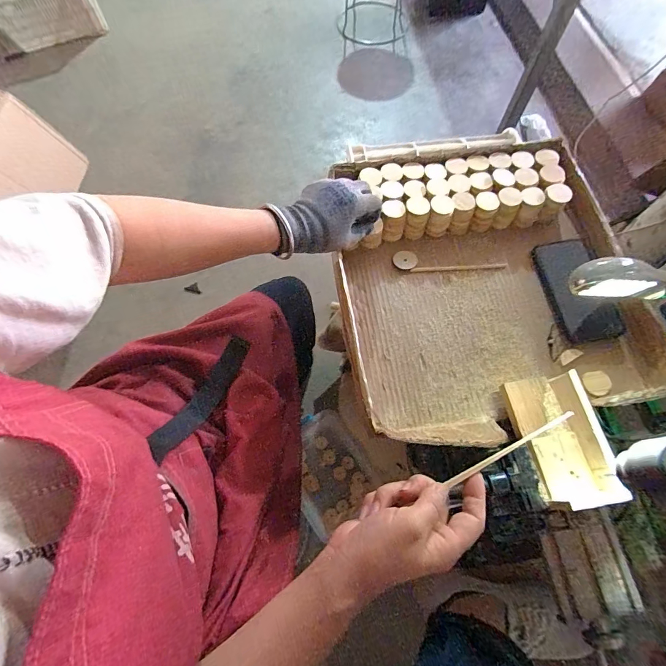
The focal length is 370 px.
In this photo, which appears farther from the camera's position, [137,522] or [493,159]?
[493,159]

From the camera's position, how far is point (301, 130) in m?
1.52

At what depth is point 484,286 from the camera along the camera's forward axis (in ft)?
1.83

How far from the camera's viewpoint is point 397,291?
1.816 feet

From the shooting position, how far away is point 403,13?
1915 millimetres

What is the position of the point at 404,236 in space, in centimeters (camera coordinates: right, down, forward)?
(11.1, -15.1, 57.9)

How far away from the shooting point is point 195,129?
64.27 inches

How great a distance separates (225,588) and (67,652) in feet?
0.71

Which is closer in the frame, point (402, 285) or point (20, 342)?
point (20, 342)

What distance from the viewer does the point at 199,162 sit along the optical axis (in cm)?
160.1

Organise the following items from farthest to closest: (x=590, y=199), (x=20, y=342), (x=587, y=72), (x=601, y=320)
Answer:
(x=587, y=72), (x=590, y=199), (x=601, y=320), (x=20, y=342)

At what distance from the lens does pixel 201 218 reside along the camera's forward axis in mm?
390

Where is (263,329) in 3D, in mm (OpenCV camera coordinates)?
(-109, -6, 583)

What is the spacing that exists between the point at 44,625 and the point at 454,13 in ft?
8.42

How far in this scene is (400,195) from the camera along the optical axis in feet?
1.86

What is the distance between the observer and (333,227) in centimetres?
46.6

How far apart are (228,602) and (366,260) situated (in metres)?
0.46

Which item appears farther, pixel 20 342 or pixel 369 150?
pixel 369 150

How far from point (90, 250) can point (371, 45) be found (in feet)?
6.74

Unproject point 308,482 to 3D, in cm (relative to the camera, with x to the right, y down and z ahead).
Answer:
(-6.6, 41.0, 101.6)

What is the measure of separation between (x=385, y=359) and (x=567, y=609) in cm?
35.4

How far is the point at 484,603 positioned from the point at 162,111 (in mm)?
2038

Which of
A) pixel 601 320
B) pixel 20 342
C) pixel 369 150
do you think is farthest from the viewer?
pixel 369 150
